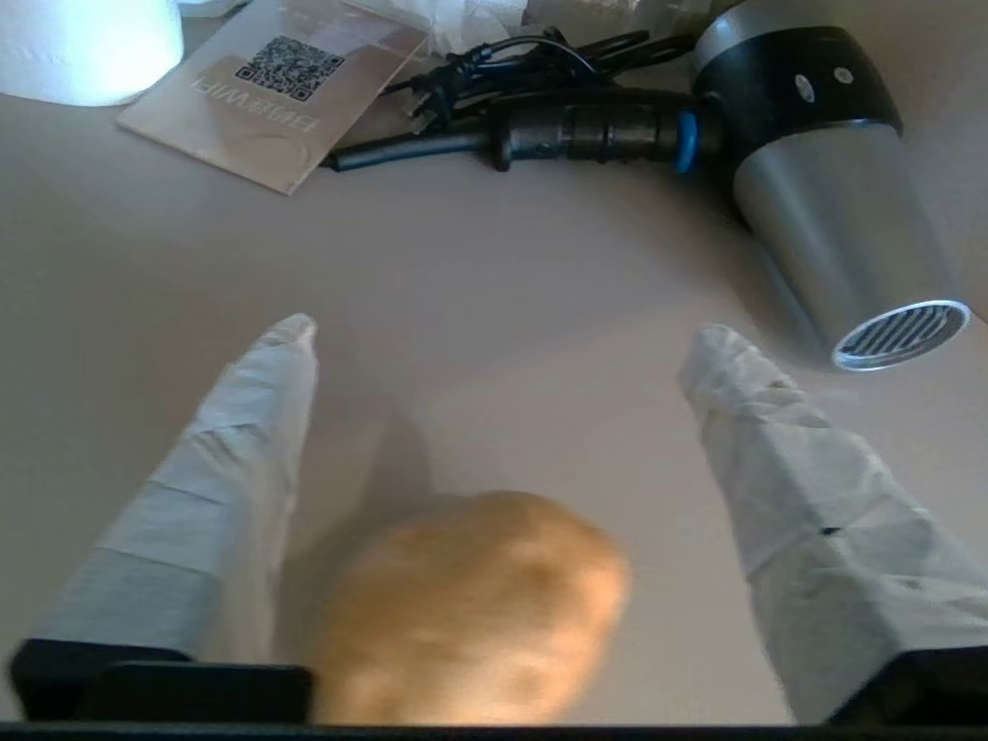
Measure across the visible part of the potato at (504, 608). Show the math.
Real span ≈ 9.1 cm
Endpoints: (327, 608), (622, 608)
Span in pixels = 622 - 327 = 295 px
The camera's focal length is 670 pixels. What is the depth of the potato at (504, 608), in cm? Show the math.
Depth = focal length * real span / span in pixels = 670 * 9.1 / 295 = 20.7 cm
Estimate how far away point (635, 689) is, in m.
0.214
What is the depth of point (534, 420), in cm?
28.1
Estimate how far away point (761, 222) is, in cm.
32.2
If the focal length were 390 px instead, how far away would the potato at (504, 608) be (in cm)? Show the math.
Depth = focal length * real span / span in pixels = 390 * 9.1 / 295 = 12.0 cm
